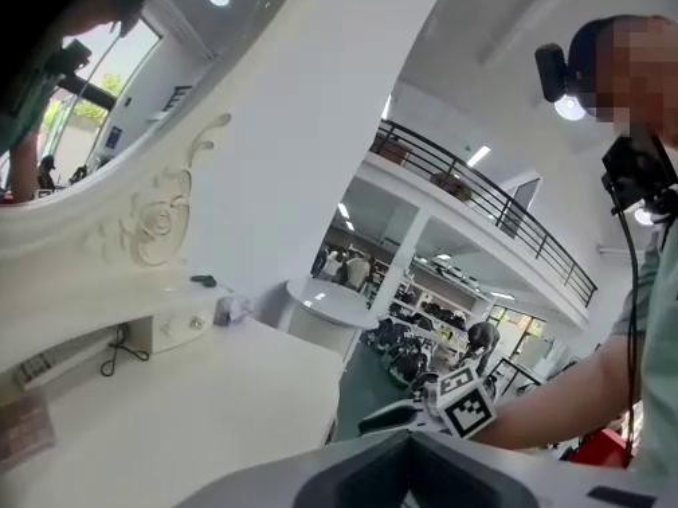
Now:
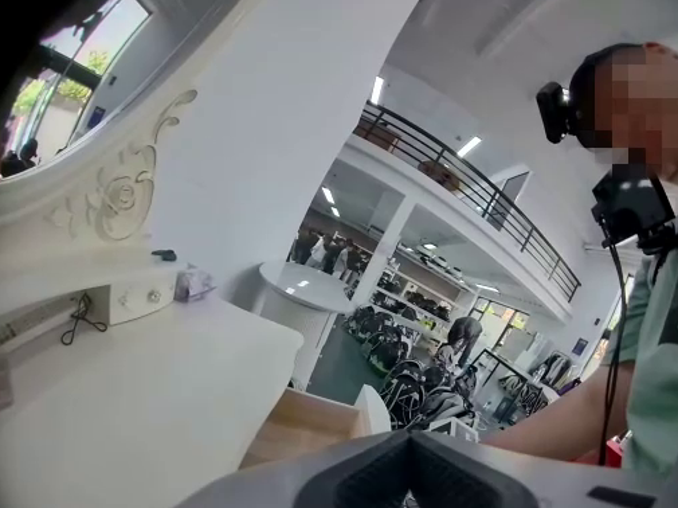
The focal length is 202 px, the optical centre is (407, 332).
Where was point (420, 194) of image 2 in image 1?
[434, 206]
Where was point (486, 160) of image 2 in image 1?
[496, 169]
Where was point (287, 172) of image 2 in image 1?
[311, 192]
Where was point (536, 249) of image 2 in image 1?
[550, 255]
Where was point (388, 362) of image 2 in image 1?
[408, 373]
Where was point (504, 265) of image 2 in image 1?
[518, 272]
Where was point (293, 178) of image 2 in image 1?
[316, 197]
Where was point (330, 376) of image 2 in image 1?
[353, 391]
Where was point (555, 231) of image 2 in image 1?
[569, 236]
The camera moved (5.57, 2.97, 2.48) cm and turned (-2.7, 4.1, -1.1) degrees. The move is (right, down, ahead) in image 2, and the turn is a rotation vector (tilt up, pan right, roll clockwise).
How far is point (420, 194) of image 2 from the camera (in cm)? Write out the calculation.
Match in image 1: (434, 206)
Lens distortion: too large to triangulate
Depth by eye ≈ 305.6 cm
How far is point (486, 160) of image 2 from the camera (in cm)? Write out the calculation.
Match in image 1: (496, 169)
Lens distortion: too large to triangulate
Depth by eye ≈ 376.4 cm
